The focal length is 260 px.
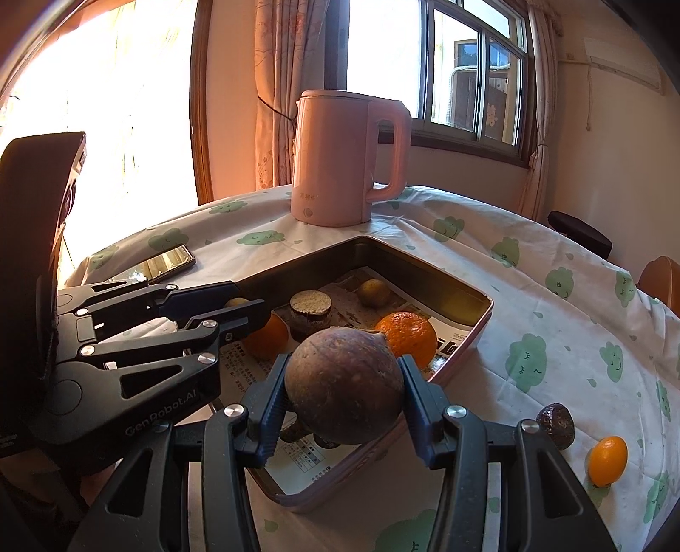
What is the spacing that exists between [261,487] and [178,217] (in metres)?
0.42

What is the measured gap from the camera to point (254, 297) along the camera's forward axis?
0.683 feet

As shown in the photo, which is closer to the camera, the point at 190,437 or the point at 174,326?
the point at 190,437

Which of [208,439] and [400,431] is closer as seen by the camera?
[208,439]

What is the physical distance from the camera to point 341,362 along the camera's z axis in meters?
0.09

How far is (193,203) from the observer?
92.9 cm

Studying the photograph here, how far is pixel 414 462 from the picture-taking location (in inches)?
4.99

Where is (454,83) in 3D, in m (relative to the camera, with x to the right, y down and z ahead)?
(0.695, -1.311, 1.124)

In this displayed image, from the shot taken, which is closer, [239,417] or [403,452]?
[239,417]

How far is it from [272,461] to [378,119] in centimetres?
41.1

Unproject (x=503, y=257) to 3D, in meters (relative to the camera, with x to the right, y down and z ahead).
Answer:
(0.229, -0.050, 0.320)

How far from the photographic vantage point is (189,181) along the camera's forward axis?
87.1 centimetres

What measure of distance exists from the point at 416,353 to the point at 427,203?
312 mm

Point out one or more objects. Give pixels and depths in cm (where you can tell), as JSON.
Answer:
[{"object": "pink kettle", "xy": [347, 157], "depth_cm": 34.6}, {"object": "large round brown-purple fruit", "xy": [345, 384], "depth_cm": 8.2}, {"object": "metal tin", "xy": [478, 327], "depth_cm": 15.8}, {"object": "orange", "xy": [268, 336], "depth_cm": 17.3}, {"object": "yellow-green fruit", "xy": [373, 292], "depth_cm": 22.7}, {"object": "kumquat", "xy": [608, 461]}]

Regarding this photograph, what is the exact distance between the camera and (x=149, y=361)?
0.08 metres

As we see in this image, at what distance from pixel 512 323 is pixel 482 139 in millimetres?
1787

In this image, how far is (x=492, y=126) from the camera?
4.620 ft

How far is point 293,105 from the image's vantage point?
76.3 centimetres
